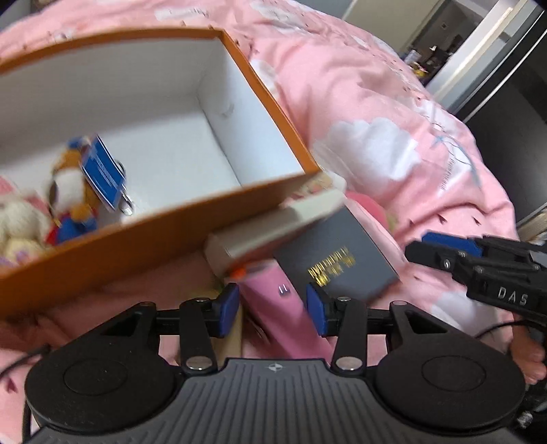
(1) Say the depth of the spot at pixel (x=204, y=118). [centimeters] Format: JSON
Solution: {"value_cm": 30.9}
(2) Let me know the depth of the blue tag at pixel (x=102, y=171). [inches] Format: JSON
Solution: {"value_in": 6.9}
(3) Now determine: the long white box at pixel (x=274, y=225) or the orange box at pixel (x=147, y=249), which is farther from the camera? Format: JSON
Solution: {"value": "long white box"}
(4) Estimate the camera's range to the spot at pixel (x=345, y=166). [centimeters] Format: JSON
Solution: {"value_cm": 33.1}
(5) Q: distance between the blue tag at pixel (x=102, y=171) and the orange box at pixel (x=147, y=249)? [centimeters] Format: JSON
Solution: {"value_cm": 8.4}
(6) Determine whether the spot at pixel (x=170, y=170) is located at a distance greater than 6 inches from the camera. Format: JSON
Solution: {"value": true}
